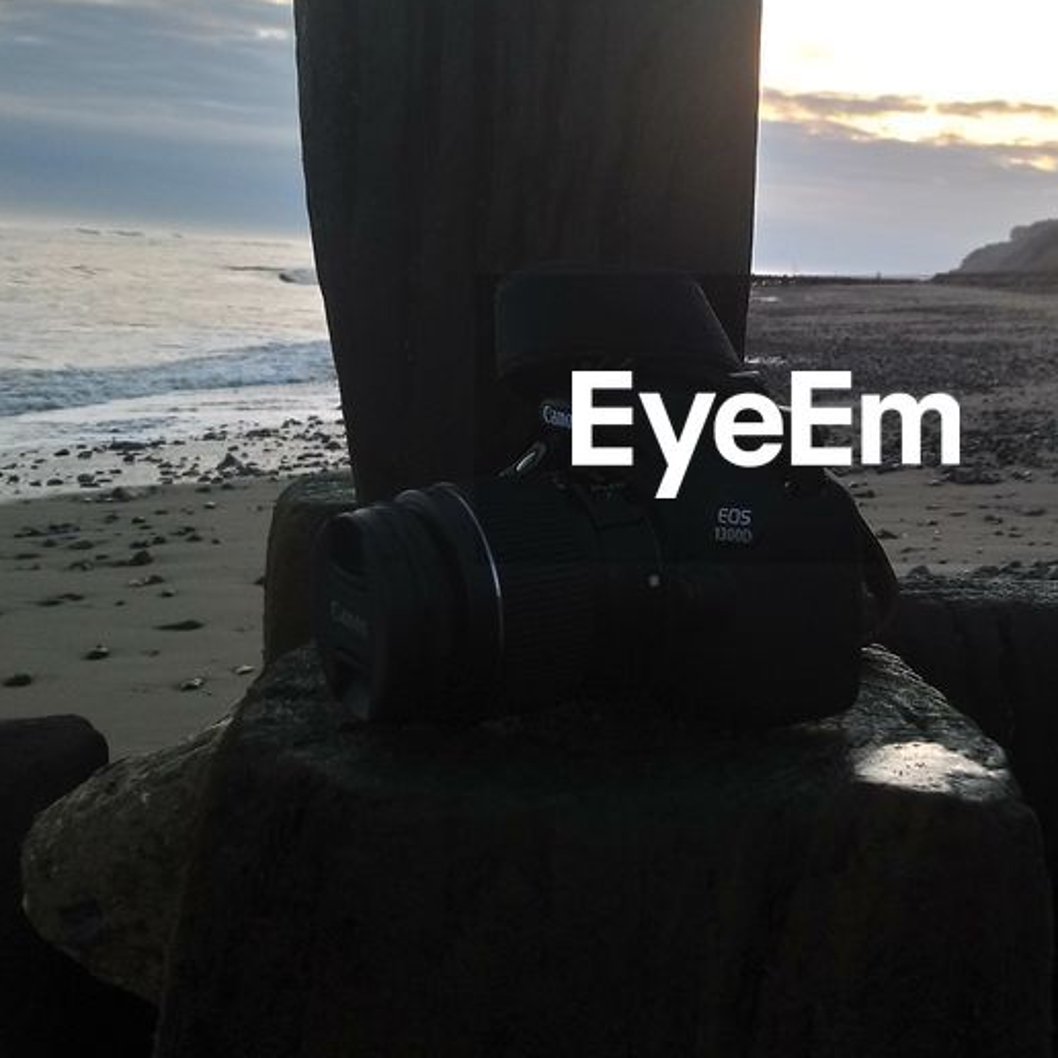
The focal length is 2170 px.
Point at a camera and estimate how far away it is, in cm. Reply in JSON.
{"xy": [607, 542], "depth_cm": 66.5}
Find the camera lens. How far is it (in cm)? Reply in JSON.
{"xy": [476, 597], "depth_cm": 63.3}
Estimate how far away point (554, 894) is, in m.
0.60
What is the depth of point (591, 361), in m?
0.74
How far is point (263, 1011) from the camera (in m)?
0.60
